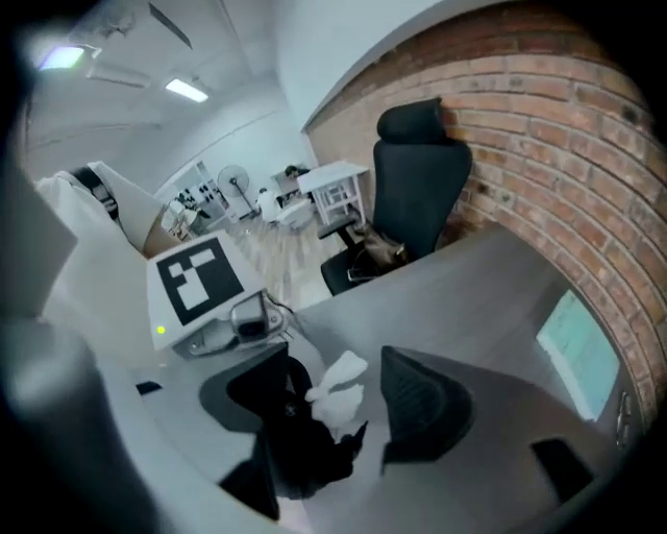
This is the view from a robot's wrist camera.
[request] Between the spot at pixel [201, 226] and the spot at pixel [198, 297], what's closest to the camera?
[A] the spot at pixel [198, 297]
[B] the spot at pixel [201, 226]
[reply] A
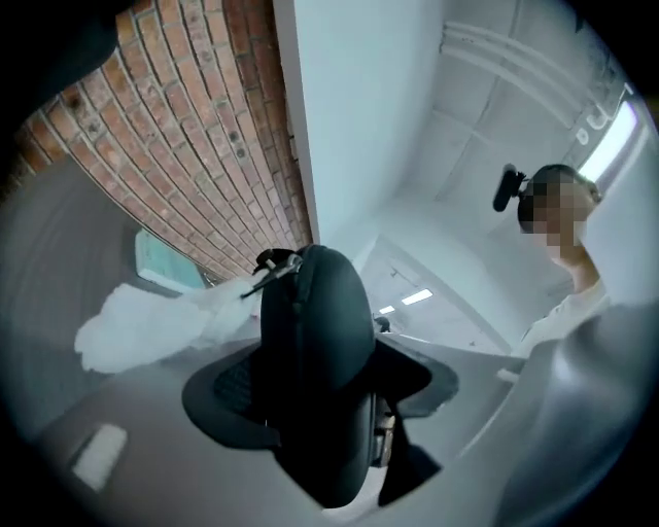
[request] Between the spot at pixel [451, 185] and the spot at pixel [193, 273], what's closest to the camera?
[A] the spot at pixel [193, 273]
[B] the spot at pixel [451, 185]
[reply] A
